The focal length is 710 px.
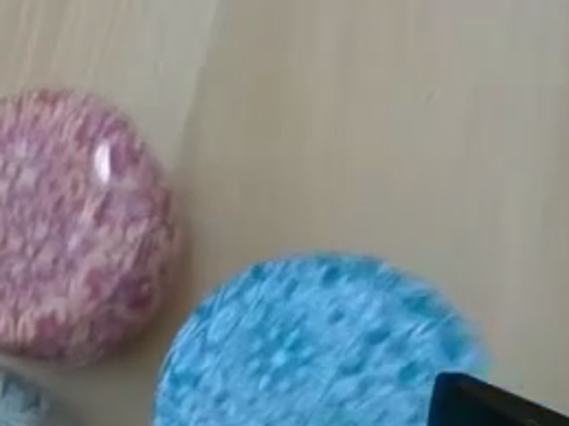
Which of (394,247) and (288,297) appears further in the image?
(394,247)

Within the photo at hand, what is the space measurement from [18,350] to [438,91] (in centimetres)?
12.3

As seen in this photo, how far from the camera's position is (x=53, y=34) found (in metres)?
0.22

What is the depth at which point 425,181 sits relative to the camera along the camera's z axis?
7.32 inches

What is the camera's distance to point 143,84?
0.21 m

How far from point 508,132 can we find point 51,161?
111mm

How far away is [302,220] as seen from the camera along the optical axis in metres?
0.18

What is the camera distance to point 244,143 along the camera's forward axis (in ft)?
0.64

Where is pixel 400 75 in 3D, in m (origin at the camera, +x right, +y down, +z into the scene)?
(0.029, -0.035, 0.199)

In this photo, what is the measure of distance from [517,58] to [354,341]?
0.10 m

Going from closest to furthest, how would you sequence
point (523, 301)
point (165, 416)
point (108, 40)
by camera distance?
point (165, 416) → point (523, 301) → point (108, 40)

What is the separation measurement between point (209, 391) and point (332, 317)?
1.08 inches

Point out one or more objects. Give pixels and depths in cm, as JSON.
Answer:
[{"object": "blue candle", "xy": [315, 413], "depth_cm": 13.2}, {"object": "pink candle", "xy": [38, 222], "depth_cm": 15.2}]

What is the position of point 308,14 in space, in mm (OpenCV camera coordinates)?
(5, -55, 210)

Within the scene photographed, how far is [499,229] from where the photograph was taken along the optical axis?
7.05 inches

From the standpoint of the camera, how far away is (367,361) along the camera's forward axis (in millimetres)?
135

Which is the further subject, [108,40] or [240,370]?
[108,40]

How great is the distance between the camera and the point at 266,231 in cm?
18.5
